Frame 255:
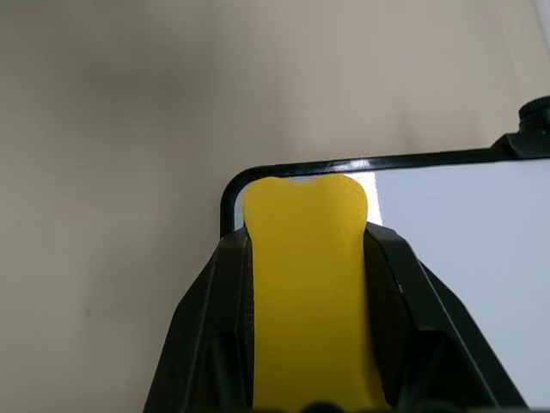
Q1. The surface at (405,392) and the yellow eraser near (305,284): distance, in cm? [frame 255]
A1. approximately 3.1cm

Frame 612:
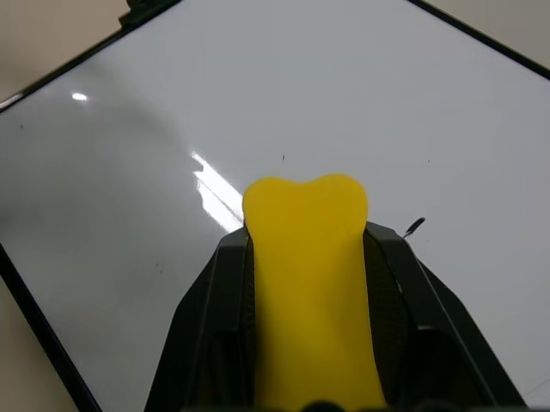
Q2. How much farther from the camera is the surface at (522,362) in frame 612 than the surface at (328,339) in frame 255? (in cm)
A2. 2.3cm

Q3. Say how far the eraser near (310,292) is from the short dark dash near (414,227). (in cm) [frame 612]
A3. approximately 5.6cm

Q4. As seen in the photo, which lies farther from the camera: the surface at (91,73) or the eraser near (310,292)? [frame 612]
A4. the surface at (91,73)

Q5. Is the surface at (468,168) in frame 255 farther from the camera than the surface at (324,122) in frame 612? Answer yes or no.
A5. no

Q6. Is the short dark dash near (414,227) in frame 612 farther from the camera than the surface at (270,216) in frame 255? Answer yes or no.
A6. yes

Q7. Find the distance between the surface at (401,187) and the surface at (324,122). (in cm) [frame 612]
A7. approximately 4.0cm

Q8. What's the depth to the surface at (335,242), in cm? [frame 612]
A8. approximately 8.9cm

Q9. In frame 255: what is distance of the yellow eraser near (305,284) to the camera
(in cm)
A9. approximately 8.3cm

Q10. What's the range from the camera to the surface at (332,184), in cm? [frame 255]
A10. approximately 9.1cm

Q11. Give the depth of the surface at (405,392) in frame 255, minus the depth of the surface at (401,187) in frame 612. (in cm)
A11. -5.8cm

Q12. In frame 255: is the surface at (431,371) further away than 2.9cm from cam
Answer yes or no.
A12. yes

